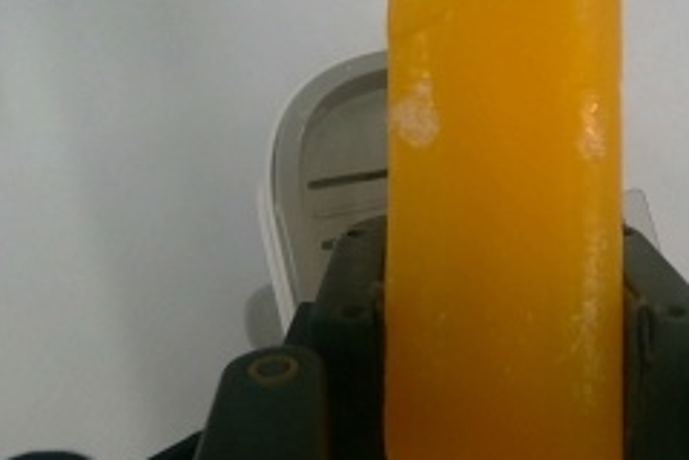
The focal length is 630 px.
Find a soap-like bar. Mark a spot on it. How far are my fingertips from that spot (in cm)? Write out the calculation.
Where the fingertips would meet: pixel (481, 268), depth ≈ 11.2 cm
Soap-like bar: pixel (503, 18), depth ≈ 7.9 cm
Forward = object depth − fingertip depth = 7.9 − 11.2 = -3.3 cm
Right of the fingertips ≈ 0.0 cm
Down from the fingertips ≈ -3.4 cm
Total distance = √(forward² + right² + down²) = √((-3.3)² + 0.0² + (-3.4)²) = 4.7 cm
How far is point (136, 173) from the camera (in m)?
0.21
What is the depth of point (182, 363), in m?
0.20
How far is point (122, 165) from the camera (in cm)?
20.9
